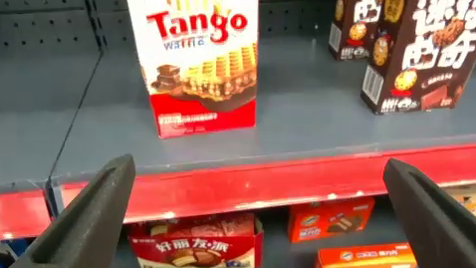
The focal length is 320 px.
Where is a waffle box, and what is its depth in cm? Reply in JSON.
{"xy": [194, 31], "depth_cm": 27.4}
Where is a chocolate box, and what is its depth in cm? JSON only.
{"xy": [433, 28], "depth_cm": 27.8}
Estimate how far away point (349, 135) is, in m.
0.309
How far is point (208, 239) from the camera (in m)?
0.590
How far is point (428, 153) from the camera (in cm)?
29.7
